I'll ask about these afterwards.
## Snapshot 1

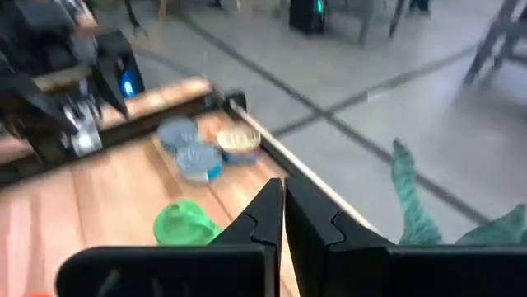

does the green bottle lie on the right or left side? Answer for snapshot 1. left
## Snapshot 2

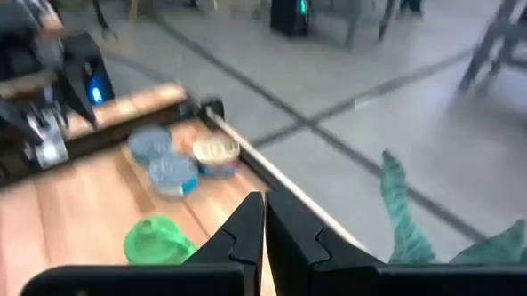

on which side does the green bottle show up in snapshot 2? left
